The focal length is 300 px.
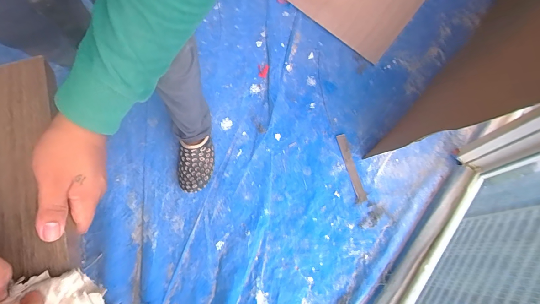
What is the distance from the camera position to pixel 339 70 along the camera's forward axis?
1.129 metres

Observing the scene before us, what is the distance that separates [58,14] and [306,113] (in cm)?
76.4

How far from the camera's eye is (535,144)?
0.775 meters

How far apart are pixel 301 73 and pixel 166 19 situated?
907mm

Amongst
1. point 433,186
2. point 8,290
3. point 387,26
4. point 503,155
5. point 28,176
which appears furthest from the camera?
point 387,26

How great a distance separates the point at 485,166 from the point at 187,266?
3.118ft

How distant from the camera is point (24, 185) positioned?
1.037 feet

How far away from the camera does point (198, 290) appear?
879mm

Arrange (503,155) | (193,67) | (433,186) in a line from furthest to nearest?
(433,186) → (503,155) → (193,67)

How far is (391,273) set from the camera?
2.878ft

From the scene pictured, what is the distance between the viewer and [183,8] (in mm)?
290

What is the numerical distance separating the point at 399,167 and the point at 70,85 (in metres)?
0.949

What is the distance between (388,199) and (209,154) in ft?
1.947

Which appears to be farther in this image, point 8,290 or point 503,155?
point 503,155

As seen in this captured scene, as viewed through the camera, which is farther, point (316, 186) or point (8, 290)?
point (316, 186)

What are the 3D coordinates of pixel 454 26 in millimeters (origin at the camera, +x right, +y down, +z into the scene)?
(727, -494, 1196)

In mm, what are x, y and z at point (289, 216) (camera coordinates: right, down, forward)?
(61, 201, 951)

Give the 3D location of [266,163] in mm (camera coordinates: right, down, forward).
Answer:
(-11, 37, 1006)

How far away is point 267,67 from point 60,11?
0.742 meters

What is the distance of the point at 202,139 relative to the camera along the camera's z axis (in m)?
0.964

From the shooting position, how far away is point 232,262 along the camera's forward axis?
897mm

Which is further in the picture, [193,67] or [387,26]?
[387,26]

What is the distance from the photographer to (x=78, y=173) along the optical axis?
0.986 ft
